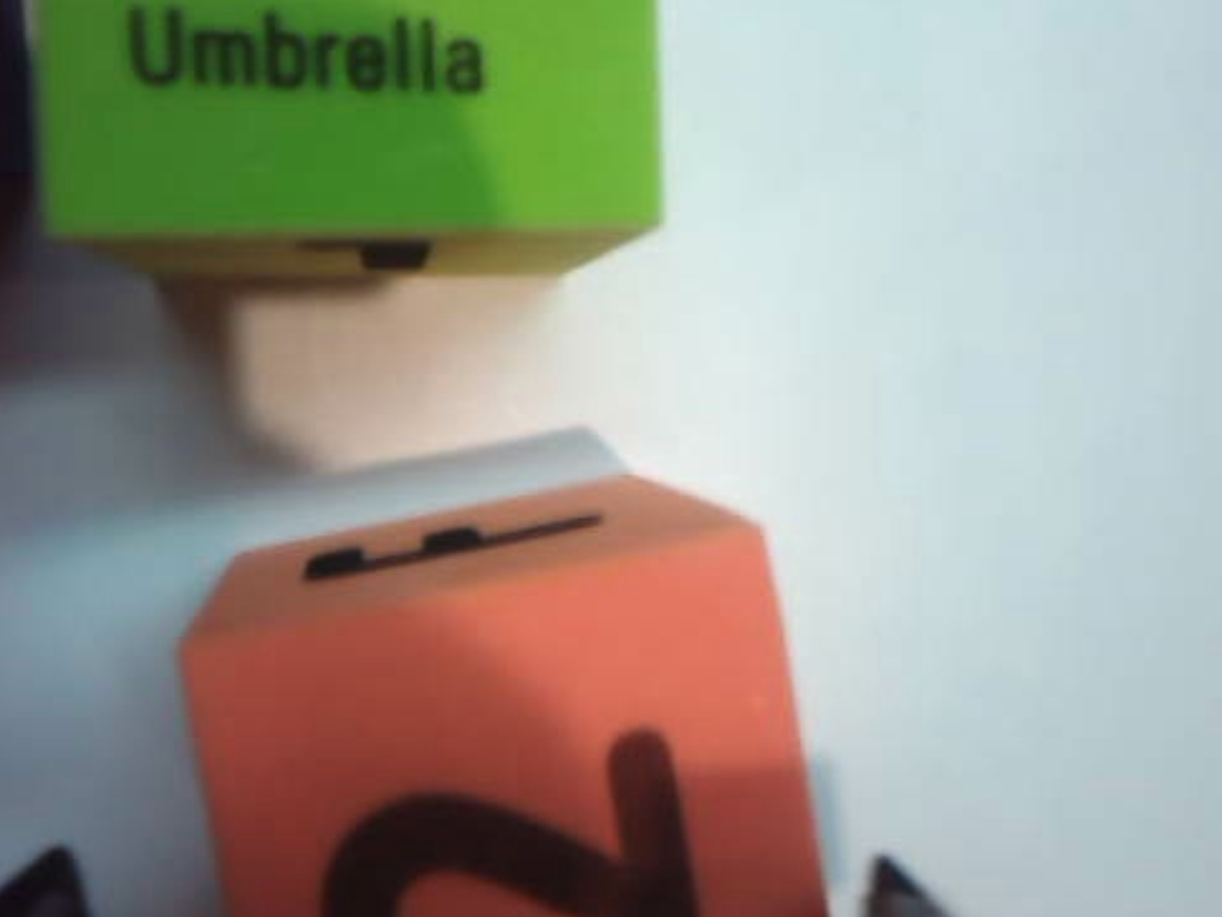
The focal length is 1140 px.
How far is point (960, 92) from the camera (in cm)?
15.6
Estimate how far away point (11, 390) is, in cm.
13.5
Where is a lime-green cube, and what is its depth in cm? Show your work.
Pixel: (337, 49)
Edge pixels: (39, 51), (655, 51)
Size in pixels = 655 − 39 = 616 px
Physical size ≈ 4.9 cm
Distance = focal length × physical size / size in pixels = 1140 × 4.9 / 616 = 9.1 cm
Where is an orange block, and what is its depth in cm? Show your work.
Pixel: (498, 731)
Edge pixels: (219, 840), (800, 746)
Size in pixels = √((800 − 219)² + (840 − 746)²) = 589 px
Physical size ≈ 4.8 cm
Distance = focal length × physical size / size in pixels = 1140 × 4.8 / 589 = 9.3 cm
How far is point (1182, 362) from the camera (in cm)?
16.5
